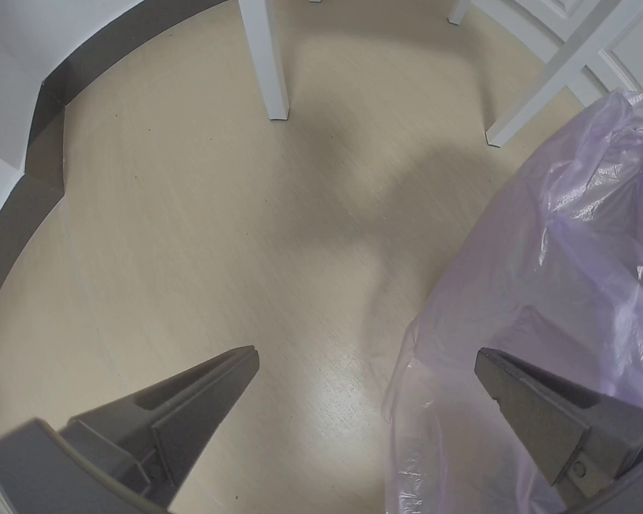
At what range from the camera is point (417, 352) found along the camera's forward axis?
244 millimetres

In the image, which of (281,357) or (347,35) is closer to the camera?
(281,357)

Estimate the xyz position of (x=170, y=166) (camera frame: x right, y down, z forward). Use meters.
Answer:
(-0.214, -0.119, 0.299)

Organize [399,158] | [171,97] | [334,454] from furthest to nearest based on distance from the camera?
[171,97] → [399,158] → [334,454]

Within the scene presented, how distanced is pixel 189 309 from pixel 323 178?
0.222 metres

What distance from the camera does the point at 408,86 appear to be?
306 mm

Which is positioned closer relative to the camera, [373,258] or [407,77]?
[373,258]

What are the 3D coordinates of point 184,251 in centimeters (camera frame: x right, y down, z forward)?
(-16.7, -0.4, 27.9)

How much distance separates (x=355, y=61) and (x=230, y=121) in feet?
0.732

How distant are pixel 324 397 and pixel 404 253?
186 millimetres

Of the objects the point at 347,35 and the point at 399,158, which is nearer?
the point at 399,158

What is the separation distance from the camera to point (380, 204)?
0.277 meters

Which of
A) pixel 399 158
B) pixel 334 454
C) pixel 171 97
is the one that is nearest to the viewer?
pixel 334 454

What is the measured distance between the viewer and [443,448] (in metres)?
0.227

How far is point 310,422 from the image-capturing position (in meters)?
0.243

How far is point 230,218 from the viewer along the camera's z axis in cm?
28.3

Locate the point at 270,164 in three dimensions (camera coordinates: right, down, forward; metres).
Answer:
(-0.067, -0.115, 0.292)

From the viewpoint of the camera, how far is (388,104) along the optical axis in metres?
0.301

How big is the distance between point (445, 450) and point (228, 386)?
0.303 meters

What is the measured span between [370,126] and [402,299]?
232 millimetres

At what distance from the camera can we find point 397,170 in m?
0.283

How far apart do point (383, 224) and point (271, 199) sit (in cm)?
13.7

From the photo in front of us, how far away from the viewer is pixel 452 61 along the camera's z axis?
31.7 centimetres
